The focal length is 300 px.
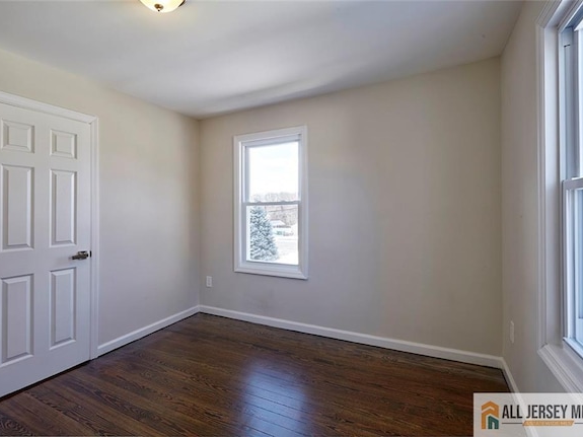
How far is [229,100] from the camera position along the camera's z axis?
3.25 meters

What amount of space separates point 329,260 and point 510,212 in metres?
1.57

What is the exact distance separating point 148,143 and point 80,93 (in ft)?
2.49

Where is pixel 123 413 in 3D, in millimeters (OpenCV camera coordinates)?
(-1111, 1282, 1904)

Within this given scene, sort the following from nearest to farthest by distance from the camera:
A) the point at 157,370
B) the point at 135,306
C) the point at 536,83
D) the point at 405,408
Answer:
the point at 536,83 < the point at 405,408 < the point at 157,370 < the point at 135,306

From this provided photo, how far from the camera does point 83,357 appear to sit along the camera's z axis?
100 inches

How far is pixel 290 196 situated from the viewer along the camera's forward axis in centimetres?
339

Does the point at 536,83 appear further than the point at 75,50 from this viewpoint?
No

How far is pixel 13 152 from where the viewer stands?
6.88 feet

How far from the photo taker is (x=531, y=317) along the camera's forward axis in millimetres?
1748

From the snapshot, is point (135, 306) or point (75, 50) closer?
point (75, 50)

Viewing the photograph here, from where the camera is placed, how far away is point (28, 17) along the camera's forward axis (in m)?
1.78

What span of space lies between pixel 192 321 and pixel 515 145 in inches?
140

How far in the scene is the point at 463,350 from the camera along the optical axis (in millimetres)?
2612

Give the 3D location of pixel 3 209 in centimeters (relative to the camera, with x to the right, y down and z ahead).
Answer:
(-209, -7, 205)

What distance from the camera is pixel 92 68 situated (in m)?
2.43

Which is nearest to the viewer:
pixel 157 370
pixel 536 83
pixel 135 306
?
pixel 536 83

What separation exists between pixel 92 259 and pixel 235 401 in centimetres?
179

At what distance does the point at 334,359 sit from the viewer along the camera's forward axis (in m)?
2.67

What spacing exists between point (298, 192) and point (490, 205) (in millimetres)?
1758

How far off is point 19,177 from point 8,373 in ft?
4.72

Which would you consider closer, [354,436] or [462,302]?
[354,436]

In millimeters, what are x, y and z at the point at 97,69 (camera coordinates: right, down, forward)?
(-1652, -1269, 2451)
